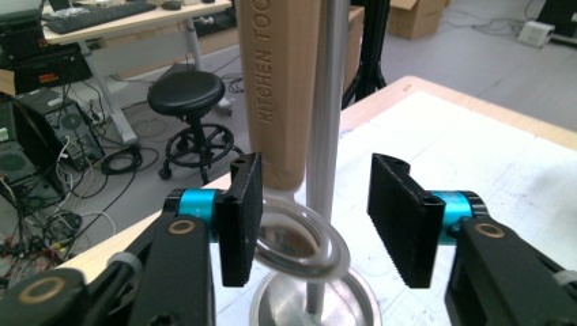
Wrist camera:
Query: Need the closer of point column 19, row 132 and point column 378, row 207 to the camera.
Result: Point column 378, row 207
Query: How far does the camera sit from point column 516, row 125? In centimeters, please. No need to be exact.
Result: Around 61 cm
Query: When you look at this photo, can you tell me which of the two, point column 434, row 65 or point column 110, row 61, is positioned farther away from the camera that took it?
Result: Point column 434, row 65
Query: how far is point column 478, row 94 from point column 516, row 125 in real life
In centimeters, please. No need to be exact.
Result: Around 166 cm
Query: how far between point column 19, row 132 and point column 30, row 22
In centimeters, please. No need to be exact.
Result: Around 149 cm
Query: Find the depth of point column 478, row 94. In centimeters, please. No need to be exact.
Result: Around 201 cm
